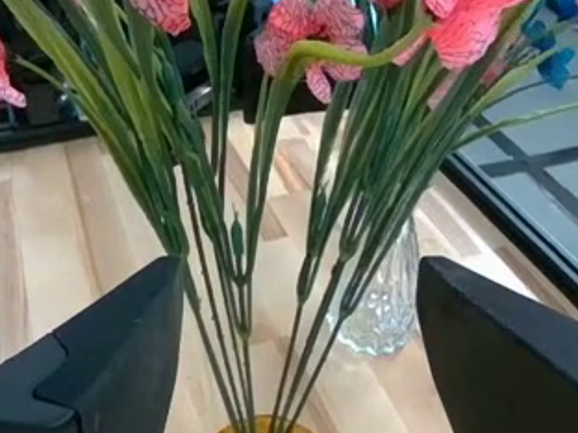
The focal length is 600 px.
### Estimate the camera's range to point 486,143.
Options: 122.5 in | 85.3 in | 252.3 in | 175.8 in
85.3 in

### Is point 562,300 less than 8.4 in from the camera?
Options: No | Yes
No

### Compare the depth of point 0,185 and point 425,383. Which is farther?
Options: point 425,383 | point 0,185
point 0,185

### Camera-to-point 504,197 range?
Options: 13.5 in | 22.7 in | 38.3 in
22.7 in

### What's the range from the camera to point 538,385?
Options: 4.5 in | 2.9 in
2.9 in

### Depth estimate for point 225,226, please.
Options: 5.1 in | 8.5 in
8.5 in

